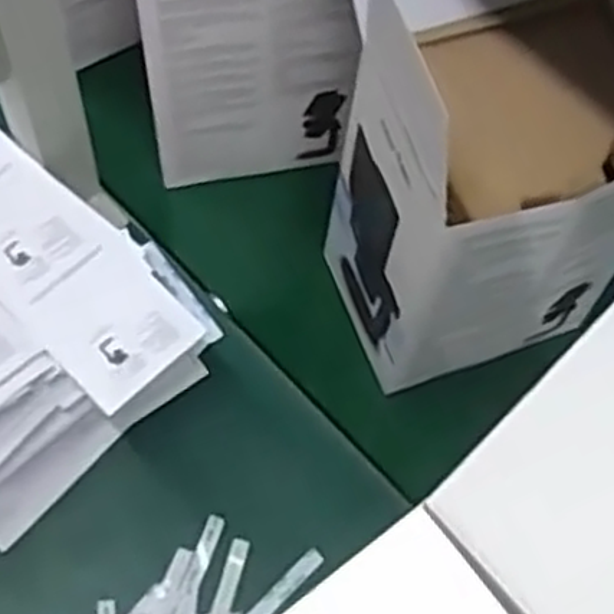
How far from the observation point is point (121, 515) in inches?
23.96

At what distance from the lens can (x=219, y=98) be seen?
2.065 feet

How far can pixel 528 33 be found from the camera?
503mm

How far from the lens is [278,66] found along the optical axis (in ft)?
2.00

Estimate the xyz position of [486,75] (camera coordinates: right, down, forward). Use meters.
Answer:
(0.093, -0.121, 0.499)

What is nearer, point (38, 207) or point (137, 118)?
point (38, 207)

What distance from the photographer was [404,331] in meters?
0.58

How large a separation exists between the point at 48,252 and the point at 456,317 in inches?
9.82

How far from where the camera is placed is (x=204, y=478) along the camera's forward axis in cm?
62.0

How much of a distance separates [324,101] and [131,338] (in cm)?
21.3

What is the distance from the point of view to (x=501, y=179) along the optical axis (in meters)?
0.48

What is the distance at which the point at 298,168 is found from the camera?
72.2cm

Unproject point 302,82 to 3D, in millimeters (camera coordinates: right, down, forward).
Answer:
(-3, -148, 631)

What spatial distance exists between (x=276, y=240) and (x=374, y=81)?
310mm

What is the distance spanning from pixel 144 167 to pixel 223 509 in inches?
9.86

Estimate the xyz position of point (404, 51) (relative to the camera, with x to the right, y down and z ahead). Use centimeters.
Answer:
(4.7, -12.3, 45.8)

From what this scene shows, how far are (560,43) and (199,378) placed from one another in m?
0.31

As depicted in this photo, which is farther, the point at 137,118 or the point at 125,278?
the point at 137,118

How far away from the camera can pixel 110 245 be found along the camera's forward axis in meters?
0.60

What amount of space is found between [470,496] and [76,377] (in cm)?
26.7
